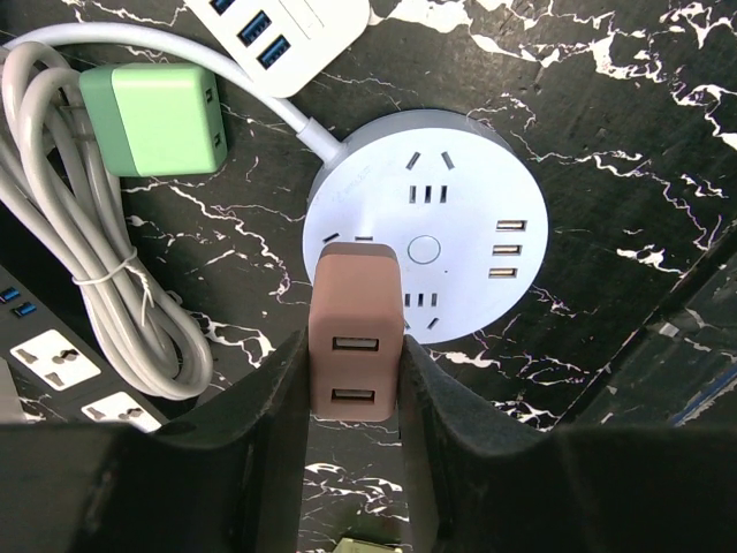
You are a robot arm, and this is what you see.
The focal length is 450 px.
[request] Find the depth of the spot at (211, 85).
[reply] 17.9 cm
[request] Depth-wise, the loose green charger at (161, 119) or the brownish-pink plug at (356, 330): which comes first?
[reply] the brownish-pink plug
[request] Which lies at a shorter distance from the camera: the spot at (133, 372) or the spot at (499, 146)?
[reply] the spot at (499, 146)
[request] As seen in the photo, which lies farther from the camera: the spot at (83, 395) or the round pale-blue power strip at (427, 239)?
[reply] the spot at (83, 395)
